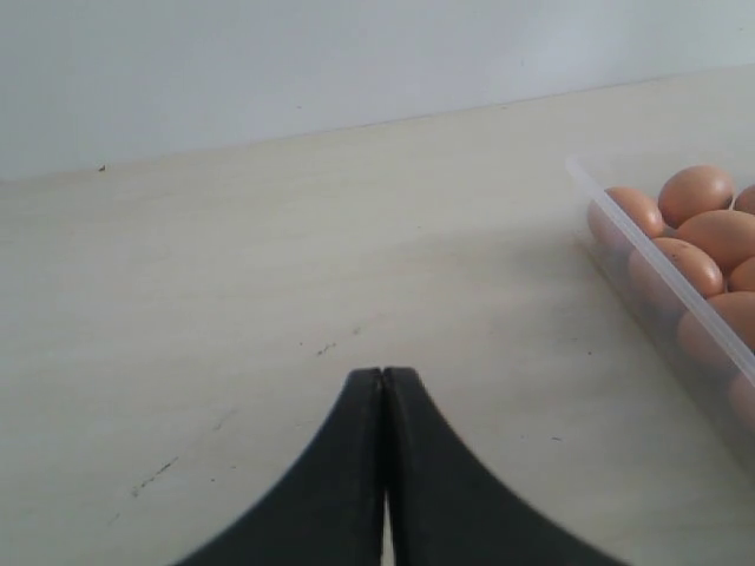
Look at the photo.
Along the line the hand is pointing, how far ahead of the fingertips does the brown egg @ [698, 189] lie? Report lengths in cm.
That'd be 26.9 cm.
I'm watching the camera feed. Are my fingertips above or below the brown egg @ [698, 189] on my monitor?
In the picture, the fingertips are below the brown egg @ [698, 189].
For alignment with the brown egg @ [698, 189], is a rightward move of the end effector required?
yes
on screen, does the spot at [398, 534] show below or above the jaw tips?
In the frame, the spot at [398, 534] is below the jaw tips.
